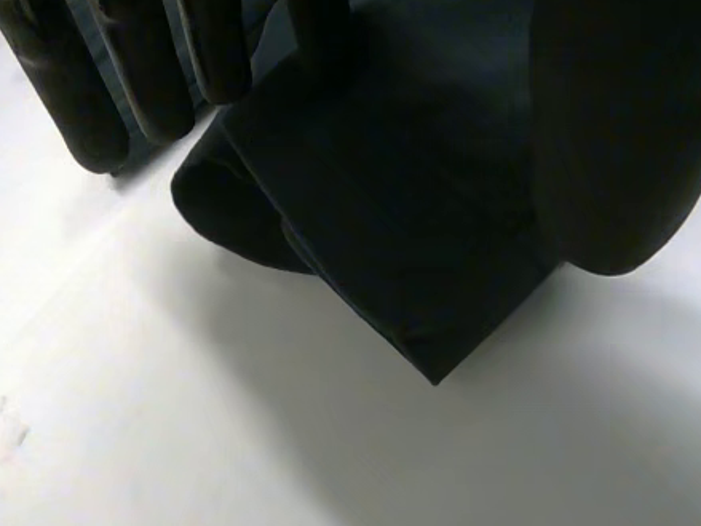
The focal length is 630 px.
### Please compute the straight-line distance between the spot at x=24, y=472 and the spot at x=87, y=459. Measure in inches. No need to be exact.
1

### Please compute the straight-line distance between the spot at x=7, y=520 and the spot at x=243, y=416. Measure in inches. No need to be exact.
3

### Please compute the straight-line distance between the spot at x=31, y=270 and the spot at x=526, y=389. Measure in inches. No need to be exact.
8

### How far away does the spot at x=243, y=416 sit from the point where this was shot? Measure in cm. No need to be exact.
18

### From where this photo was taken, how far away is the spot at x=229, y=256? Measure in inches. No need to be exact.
9

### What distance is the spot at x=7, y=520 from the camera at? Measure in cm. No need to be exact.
19

